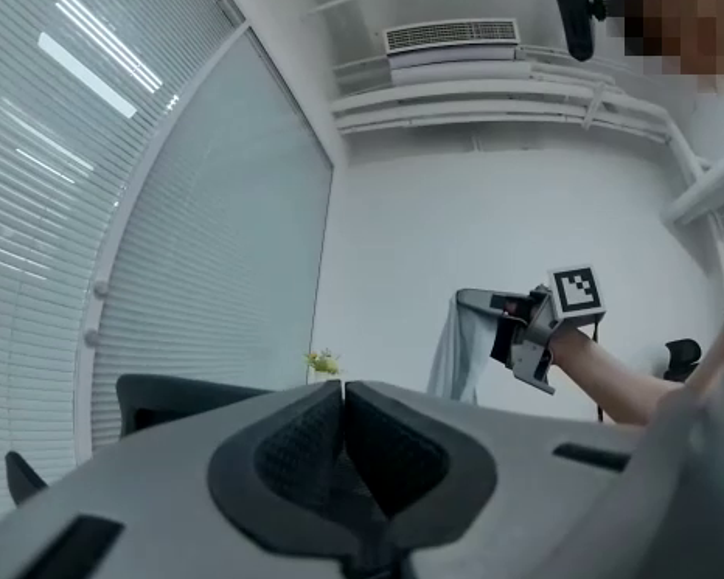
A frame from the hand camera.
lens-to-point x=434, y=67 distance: 119 cm
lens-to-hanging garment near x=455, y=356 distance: 34 cm
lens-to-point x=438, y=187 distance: 169 cm
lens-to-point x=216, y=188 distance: 67 cm
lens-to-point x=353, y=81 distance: 162 cm
